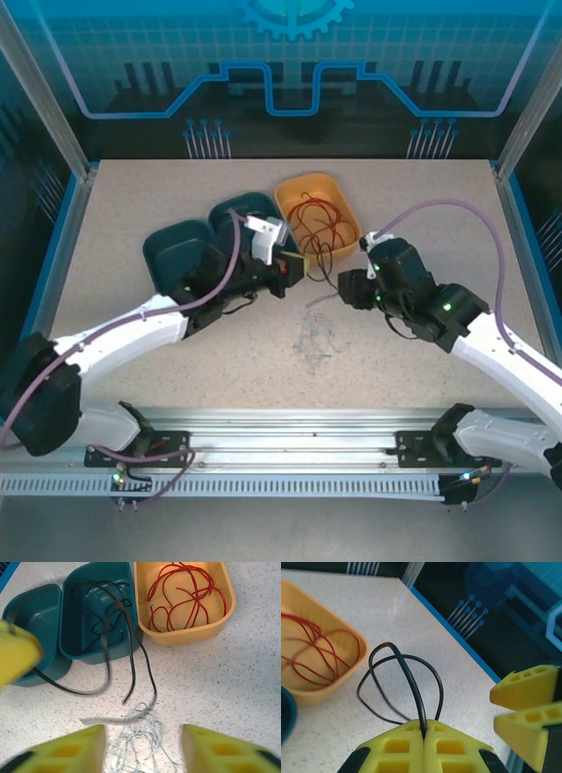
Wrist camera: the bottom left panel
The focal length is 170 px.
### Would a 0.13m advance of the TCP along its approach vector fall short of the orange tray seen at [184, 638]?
yes

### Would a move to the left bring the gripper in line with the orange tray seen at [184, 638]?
no

